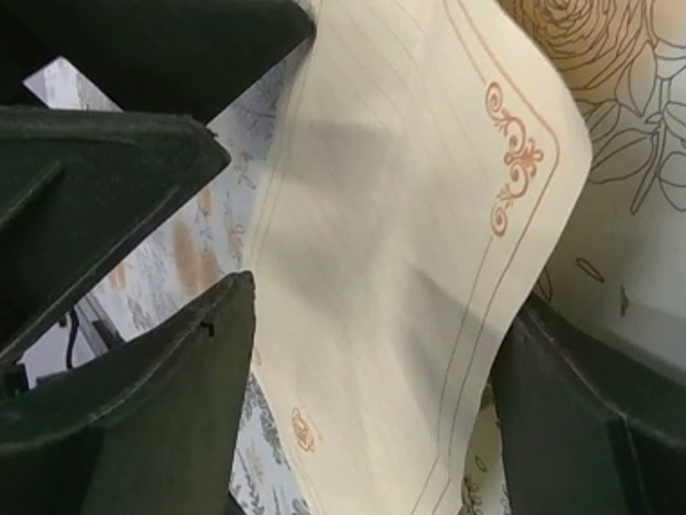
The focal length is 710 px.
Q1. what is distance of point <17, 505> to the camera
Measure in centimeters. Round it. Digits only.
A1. 6

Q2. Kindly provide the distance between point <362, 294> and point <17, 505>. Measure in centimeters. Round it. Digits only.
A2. 16

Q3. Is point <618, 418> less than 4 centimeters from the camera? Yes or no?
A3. No

